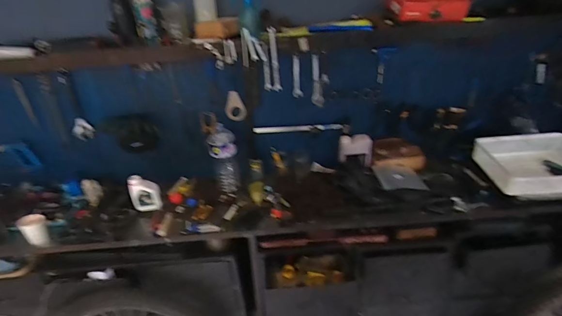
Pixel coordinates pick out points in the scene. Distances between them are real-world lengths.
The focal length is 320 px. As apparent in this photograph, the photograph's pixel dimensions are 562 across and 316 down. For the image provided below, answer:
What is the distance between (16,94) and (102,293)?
88.9 centimetres

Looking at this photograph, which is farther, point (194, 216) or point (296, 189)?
point (296, 189)

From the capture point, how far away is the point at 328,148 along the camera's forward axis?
1.434 m

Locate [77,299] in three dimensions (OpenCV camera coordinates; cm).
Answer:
(-78.8, 54.8, 125.7)

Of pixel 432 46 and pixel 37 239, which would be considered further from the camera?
pixel 432 46

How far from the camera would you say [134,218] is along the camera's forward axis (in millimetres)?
1263

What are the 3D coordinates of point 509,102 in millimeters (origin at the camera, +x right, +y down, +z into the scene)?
(952, -231, 1350)

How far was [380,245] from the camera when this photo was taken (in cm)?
125.4

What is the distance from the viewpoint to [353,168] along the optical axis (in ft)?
4.423

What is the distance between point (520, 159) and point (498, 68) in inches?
14.75

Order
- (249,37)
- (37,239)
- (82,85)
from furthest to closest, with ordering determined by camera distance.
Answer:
(82,85) → (37,239) → (249,37)

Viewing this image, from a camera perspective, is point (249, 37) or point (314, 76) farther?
point (314, 76)

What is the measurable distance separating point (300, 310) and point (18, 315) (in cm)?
114.2

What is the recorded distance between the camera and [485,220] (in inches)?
48.17

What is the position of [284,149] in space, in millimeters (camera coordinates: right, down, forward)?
(16, -38, 1439)

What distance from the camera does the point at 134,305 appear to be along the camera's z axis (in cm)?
125.1

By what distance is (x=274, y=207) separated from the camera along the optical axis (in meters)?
1.281

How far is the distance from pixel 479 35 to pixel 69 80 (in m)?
1.618

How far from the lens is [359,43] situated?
3.984 ft

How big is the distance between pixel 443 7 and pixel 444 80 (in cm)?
37.5

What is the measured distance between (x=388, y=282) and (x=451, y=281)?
0.301 m

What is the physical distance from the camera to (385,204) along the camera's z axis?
1225 mm

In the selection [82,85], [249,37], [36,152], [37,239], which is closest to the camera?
[249,37]
